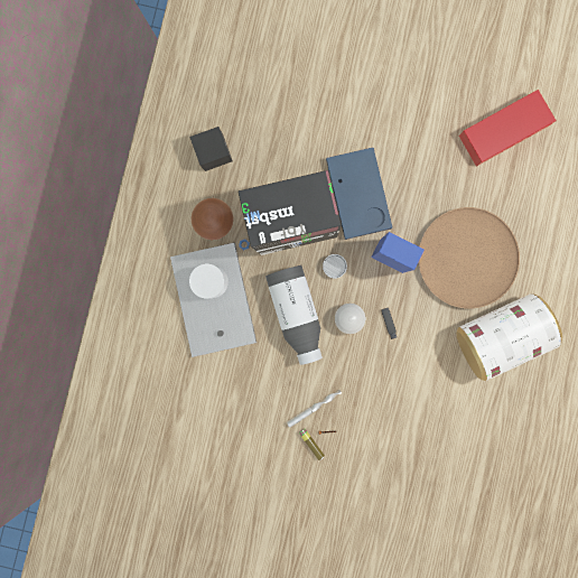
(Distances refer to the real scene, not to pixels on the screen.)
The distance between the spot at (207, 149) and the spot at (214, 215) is 9 centimeters.
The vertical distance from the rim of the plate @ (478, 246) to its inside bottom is 1 centimeter.
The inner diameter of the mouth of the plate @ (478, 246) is 13 centimeters.
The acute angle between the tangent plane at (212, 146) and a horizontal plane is 0 degrees.
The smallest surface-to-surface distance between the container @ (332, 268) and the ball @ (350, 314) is 4 centimeters.
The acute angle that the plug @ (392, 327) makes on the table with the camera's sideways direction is 72 degrees.
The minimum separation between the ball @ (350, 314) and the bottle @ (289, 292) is 2 centimeters.
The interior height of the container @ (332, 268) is 1 centimeter.
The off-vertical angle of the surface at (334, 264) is 89 degrees.
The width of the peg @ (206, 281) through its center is 4 centimeters.
